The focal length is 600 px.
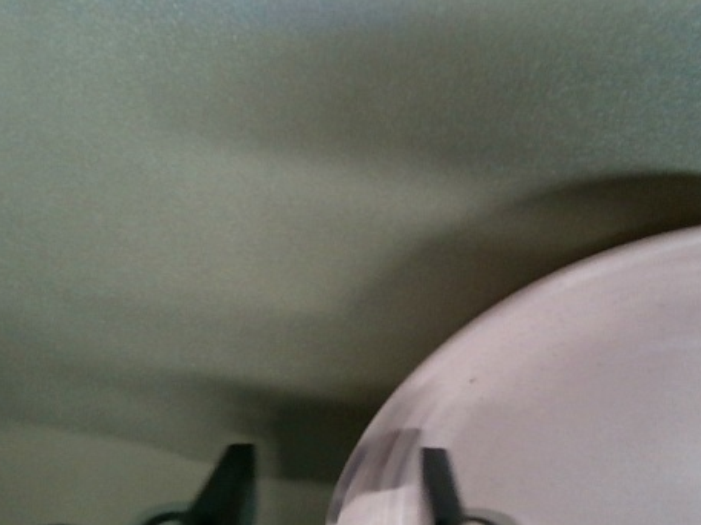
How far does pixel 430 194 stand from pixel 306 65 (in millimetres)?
39

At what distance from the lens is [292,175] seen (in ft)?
0.452

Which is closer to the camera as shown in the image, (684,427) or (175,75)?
(175,75)

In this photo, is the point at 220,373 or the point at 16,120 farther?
the point at 220,373

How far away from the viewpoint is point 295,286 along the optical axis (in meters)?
0.148

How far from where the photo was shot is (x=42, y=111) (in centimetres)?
13.7

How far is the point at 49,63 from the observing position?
133 millimetres

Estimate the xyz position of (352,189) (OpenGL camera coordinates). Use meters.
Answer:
(0.000, 0.017, -0.138)

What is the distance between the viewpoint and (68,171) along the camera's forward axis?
142 millimetres

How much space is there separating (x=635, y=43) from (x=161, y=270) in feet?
0.392

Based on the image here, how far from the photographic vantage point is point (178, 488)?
0.579 ft

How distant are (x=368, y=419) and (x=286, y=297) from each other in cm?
4.2

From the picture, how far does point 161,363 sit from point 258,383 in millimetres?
26

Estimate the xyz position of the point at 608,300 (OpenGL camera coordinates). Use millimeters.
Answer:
(62, -9, -139)

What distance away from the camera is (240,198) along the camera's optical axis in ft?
0.463

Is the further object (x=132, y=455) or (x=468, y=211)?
(x=132, y=455)

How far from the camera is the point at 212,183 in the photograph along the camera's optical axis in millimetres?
140

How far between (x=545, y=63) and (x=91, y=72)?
0.322 ft

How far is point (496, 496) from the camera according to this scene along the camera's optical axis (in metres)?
0.167

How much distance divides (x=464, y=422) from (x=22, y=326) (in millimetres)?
120

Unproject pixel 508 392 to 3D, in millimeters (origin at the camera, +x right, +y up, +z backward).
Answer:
(41, -34, -154)
